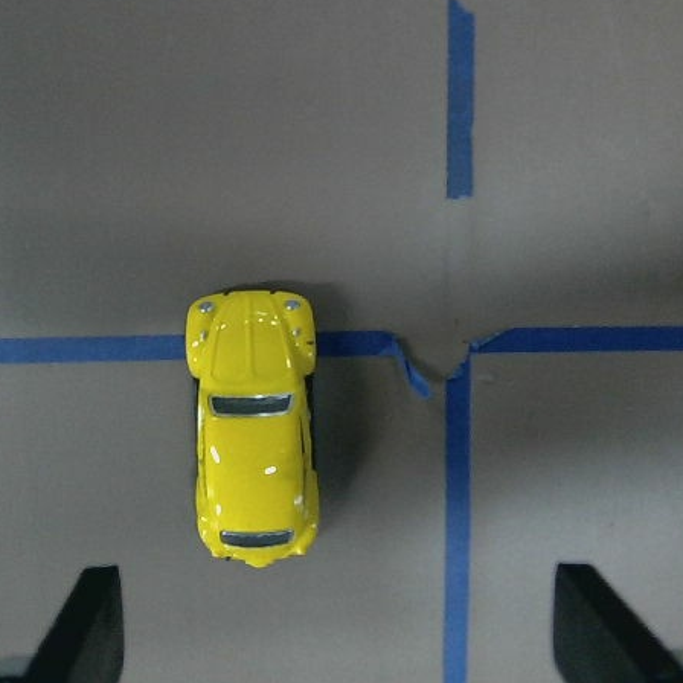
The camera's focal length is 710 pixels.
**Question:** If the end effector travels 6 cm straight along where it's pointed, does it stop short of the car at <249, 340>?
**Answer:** Yes

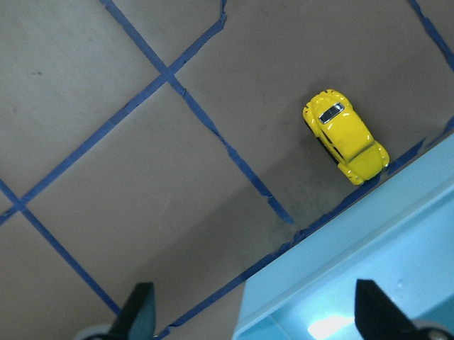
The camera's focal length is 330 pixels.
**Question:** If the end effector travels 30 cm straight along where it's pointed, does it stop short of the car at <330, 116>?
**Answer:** No

